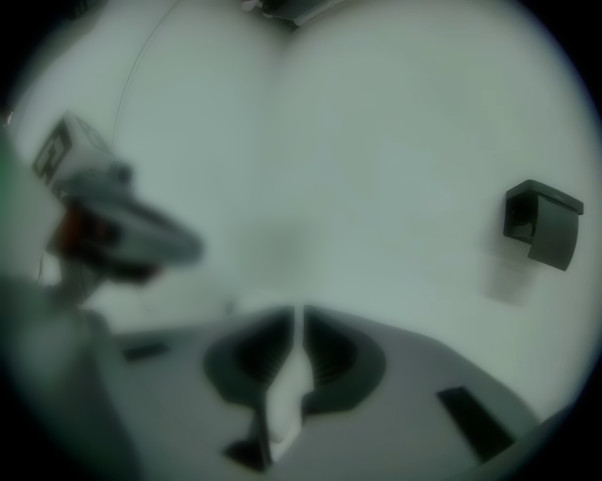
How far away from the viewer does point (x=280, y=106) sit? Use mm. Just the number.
634
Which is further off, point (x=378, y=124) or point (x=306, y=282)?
point (x=306, y=282)
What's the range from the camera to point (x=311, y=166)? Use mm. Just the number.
504
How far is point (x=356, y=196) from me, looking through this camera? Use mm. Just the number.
393
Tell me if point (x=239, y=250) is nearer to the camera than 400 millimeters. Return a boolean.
False
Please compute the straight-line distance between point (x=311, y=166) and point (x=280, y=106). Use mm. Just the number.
522
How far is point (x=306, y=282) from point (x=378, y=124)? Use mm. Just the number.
588
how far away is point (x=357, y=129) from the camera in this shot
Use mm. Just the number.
369
